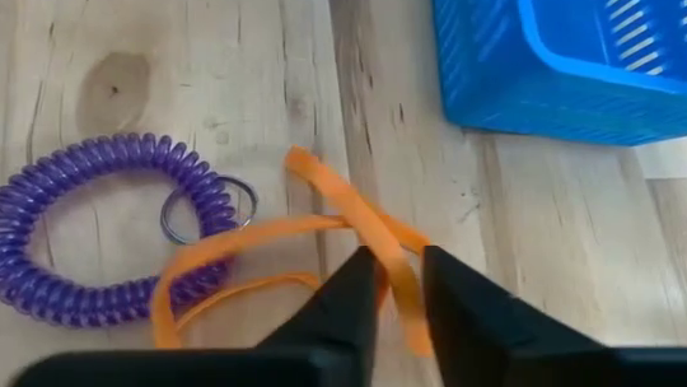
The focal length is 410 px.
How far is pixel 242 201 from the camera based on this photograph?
0.118 m

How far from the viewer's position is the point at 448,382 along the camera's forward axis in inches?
3.24

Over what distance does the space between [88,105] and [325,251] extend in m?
0.076

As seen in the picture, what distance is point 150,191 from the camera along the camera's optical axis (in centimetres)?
11.1

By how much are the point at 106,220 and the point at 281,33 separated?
7.8 cm

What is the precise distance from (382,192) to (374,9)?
7.2cm

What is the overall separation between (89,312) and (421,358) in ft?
0.281

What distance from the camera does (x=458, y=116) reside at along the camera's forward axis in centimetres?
13.8

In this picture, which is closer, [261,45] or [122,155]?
[122,155]

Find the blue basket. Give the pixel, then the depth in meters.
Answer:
(613, 37), 0.176 meters

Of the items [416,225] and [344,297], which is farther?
[416,225]

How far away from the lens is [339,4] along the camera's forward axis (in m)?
0.148

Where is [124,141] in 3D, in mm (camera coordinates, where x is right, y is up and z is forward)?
(-55, 13, 106)

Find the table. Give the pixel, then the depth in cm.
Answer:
[143,37], 12.5 cm

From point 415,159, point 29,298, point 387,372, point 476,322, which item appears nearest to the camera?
point 476,322

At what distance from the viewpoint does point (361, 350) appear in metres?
0.064

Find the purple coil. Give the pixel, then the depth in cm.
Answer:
[92,220], 10.6 cm

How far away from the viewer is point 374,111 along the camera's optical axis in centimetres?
13.9

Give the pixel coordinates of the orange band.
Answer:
[379,236]

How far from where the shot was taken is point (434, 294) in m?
0.089

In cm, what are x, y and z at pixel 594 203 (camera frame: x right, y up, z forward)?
(9.8, -0.4, 15.5)
